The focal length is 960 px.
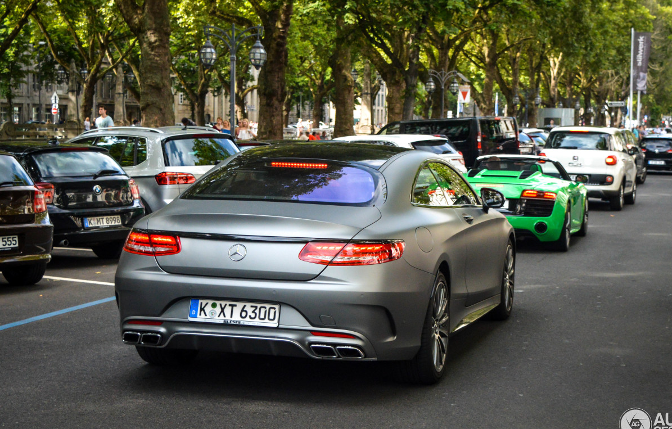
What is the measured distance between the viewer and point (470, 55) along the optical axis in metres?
57.2

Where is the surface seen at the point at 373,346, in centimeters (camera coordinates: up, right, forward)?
(-72, 20, 526)

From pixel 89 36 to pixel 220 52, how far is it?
7518 mm

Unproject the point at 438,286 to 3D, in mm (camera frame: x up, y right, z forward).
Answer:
(-440, 625, 5863)

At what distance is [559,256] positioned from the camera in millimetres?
12699

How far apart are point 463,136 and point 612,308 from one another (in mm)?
15405

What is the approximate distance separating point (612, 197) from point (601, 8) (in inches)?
1173

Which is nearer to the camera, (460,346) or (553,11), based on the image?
(460,346)

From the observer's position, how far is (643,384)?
590cm

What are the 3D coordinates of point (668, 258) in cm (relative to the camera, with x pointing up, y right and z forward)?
(-58, 433, 1248)

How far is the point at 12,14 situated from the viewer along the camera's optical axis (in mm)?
40786

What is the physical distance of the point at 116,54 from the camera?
199 ft

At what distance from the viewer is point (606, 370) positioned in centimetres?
627

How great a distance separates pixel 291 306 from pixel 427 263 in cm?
91

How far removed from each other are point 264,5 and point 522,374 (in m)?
27.8

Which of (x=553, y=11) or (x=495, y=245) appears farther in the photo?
(x=553, y=11)

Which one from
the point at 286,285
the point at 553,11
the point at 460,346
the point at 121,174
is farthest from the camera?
the point at 553,11

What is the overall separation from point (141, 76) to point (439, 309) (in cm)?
1710

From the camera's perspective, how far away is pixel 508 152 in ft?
83.1

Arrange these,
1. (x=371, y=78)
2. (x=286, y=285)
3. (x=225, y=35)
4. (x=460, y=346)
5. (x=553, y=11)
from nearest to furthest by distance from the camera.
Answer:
(x=286, y=285)
(x=460, y=346)
(x=225, y=35)
(x=553, y=11)
(x=371, y=78)

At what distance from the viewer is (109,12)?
1637 inches

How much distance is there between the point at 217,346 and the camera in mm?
5332

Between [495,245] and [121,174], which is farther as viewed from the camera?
[121,174]
